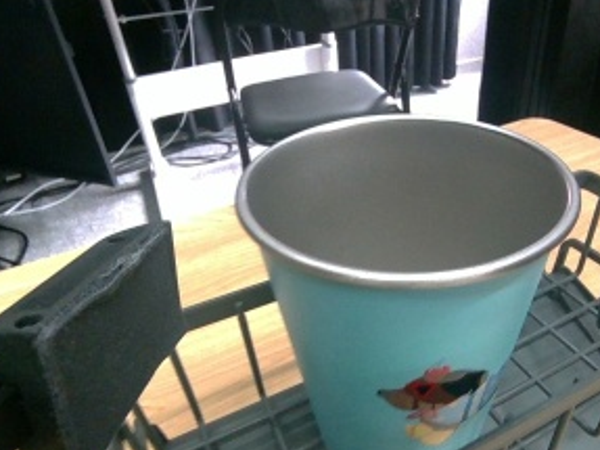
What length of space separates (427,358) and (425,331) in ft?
0.03

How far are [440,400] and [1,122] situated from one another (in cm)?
192.2

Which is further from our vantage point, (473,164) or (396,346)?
(473,164)

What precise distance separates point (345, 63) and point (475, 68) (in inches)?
32.73

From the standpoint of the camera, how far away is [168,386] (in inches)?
10.55

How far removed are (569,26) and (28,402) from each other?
1507 mm

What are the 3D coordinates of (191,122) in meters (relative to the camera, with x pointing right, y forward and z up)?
(-0.463, 2.022, 0.442)

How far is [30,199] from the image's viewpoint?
1.81m

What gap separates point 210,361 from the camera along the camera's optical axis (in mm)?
278

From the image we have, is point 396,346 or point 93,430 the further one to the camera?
point 396,346

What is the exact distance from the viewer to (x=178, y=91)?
1.70 m

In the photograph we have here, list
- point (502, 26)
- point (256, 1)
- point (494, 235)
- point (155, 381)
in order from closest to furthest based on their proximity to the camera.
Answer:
point (494, 235) < point (155, 381) < point (256, 1) < point (502, 26)

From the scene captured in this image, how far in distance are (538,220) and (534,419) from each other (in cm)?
5.4

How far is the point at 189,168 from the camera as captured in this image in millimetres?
1840

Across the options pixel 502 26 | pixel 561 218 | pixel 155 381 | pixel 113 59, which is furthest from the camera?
pixel 113 59

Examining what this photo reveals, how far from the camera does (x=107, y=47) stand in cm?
163.7

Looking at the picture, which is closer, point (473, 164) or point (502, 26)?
point (473, 164)

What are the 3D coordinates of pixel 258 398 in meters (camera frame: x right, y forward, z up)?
(-0.022, 0.250, -0.095)

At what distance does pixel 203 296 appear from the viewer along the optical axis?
329mm

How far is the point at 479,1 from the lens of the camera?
221.3 centimetres

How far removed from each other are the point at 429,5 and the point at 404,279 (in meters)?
2.37

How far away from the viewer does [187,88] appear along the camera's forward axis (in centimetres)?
170.4

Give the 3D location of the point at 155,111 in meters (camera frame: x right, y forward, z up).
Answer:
(-0.516, 1.704, 0.408)
